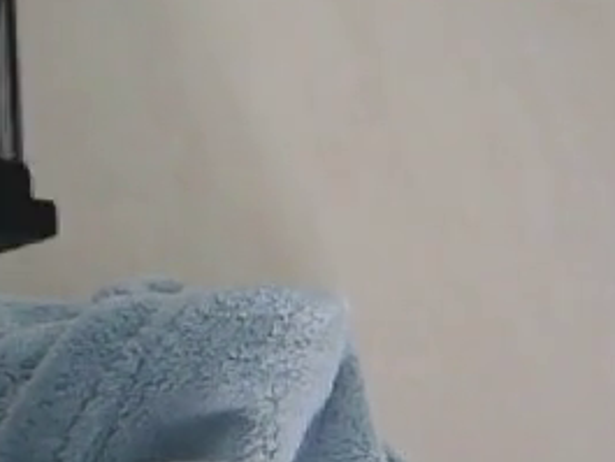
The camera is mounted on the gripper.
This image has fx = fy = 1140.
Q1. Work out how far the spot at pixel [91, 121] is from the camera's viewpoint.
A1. Depth: 0.429 m.

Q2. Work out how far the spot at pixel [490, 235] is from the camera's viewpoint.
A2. Depth: 0.459 m.

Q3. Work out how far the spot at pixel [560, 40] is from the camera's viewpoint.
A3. Depth: 0.516 m.

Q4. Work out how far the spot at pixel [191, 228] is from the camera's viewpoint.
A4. Depth: 0.421 m.

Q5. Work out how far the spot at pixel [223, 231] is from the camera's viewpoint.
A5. Depth: 0.425 m.

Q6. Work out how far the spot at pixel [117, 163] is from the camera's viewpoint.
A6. Depth: 0.424 m.

